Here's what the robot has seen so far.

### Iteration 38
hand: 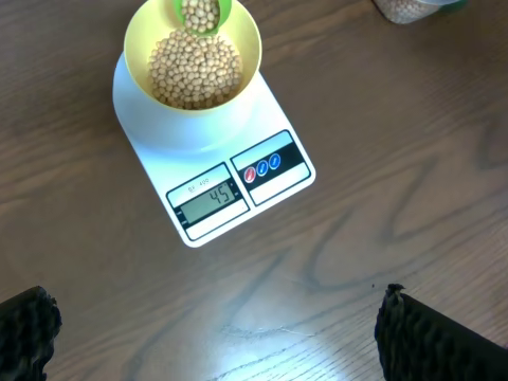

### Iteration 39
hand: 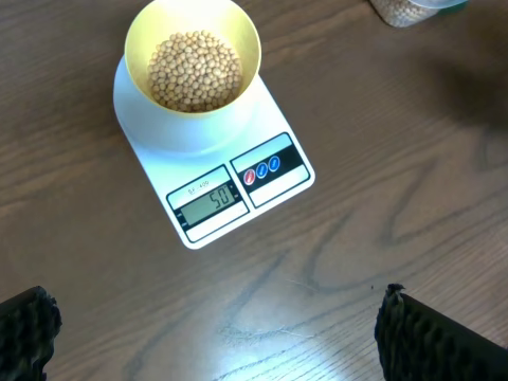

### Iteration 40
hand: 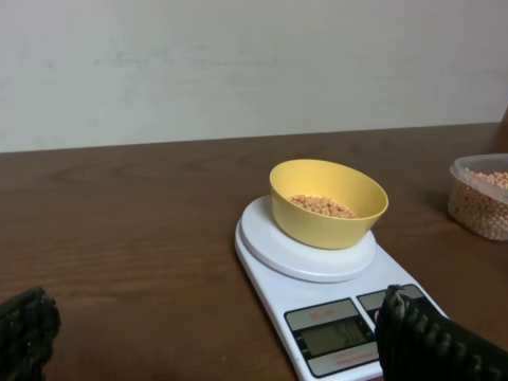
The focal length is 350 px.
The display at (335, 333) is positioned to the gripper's right.
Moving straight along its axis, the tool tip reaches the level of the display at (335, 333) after 13 centimeters.
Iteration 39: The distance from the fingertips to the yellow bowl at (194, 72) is 27 centimeters.
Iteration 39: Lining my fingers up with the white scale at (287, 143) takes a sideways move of 7 centimeters to the right.
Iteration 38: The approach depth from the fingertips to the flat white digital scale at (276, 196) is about 24 centimeters.
